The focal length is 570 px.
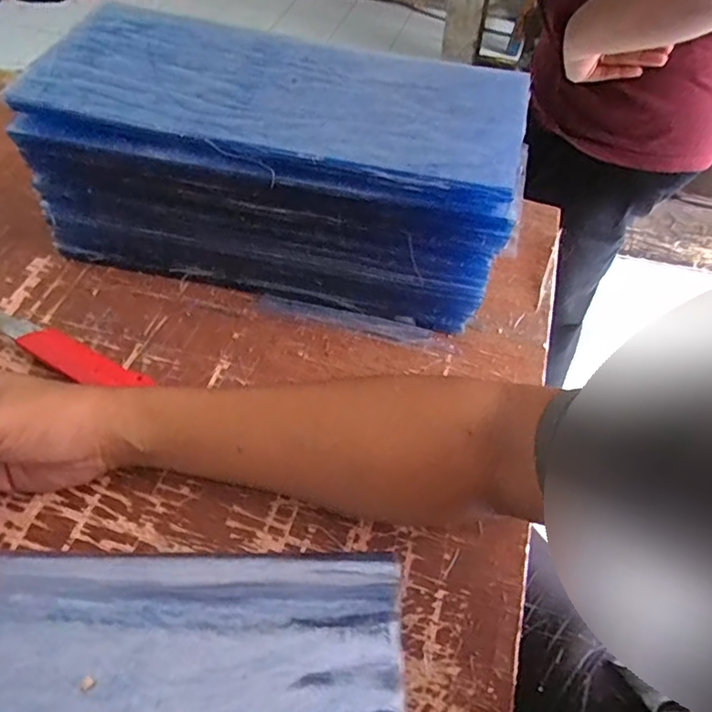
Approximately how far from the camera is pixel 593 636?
531mm

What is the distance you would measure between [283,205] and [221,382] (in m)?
0.15

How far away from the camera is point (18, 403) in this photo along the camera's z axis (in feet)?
1.14

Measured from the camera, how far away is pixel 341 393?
1.209 feet

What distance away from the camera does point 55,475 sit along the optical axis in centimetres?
37.6

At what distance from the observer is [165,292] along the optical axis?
1.679 feet

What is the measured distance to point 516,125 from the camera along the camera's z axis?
16.99 inches

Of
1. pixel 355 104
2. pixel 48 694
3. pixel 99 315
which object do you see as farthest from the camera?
pixel 99 315

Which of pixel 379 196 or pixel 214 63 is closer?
pixel 379 196

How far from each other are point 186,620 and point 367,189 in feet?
0.98

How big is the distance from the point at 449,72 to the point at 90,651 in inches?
18.64

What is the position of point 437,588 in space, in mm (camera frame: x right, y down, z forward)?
(54, 154, 378)

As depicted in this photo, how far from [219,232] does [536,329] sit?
0.952ft

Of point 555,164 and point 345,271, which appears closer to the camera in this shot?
point 345,271

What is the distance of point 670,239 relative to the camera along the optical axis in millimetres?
1913

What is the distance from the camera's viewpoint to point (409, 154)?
394 millimetres

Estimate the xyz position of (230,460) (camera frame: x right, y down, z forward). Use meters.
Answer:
(-0.082, 0.068, 0.373)

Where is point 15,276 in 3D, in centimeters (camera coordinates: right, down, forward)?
(-30.4, -7.1, 51.3)

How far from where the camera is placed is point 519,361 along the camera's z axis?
0.49m

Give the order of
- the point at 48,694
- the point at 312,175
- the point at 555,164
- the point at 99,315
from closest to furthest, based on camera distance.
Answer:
the point at 48,694, the point at 312,175, the point at 99,315, the point at 555,164

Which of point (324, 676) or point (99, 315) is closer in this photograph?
point (324, 676)

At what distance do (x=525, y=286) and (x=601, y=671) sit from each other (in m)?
0.36

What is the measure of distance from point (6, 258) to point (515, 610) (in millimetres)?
521
